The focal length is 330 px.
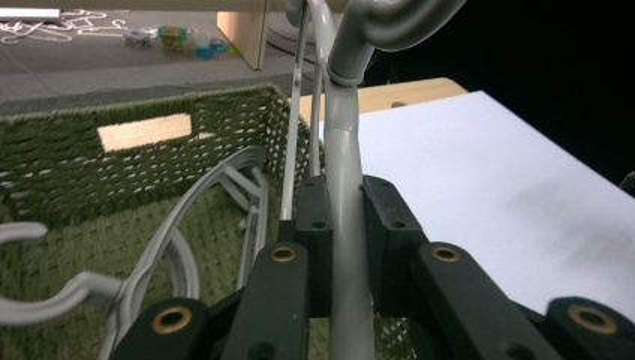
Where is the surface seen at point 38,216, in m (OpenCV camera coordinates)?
(-0.260, 0.034, 0.300)

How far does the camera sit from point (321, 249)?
77 millimetres

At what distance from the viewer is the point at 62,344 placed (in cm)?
24.6

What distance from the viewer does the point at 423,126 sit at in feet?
1.94

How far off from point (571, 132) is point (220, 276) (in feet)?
3.90

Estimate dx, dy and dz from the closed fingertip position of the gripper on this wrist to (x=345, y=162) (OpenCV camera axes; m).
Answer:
(0.000, -0.013, 0.001)

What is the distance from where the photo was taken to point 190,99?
308 mm

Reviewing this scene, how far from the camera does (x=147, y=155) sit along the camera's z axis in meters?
0.32

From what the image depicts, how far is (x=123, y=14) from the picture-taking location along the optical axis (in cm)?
191.2

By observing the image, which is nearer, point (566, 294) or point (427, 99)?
point (566, 294)

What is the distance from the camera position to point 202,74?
1.69 m

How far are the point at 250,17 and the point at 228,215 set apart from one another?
5.298 feet

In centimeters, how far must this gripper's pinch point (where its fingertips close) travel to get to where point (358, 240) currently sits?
2.3

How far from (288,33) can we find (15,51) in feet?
4.68

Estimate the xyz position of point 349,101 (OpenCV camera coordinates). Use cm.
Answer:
(1.3, -3.2, 13.2)

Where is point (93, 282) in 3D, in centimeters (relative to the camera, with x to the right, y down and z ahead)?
(-13.7, 6.3, 19.7)

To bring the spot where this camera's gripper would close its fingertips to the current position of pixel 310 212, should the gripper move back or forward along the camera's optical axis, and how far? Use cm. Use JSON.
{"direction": "back", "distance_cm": 2.8}

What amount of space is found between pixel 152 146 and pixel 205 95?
7.5 centimetres

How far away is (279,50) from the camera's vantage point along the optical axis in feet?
6.67

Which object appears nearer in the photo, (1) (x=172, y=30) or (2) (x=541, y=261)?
(2) (x=541, y=261)

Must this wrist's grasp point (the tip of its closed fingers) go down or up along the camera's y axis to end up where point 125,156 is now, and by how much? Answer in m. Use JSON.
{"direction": "up", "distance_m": 0.030}

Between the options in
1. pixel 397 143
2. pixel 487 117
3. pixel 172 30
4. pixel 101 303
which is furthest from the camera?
pixel 172 30

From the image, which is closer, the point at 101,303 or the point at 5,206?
the point at 101,303

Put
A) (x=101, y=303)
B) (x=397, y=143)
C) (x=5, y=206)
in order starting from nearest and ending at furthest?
(x=101, y=303) < (x=5, y=206) < (x=397, y=143)

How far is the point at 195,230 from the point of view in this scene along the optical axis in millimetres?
338

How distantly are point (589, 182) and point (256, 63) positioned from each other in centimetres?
159.6

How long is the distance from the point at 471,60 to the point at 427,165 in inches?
37.75
